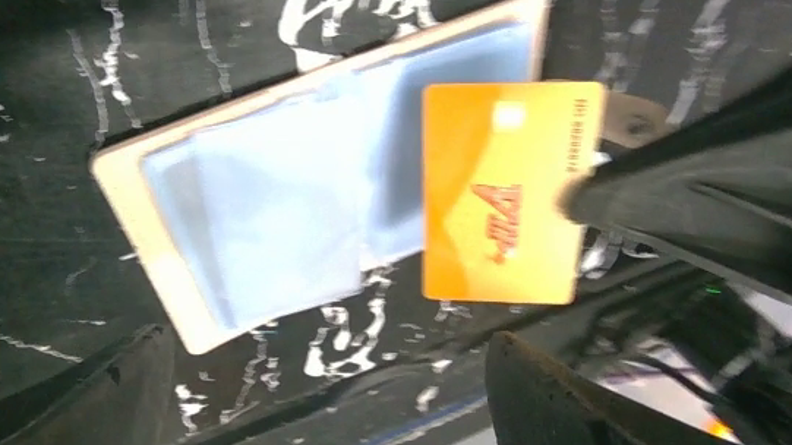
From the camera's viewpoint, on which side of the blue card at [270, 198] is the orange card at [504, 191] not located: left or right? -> left
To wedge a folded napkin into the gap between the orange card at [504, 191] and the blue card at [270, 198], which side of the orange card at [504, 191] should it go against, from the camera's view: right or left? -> left
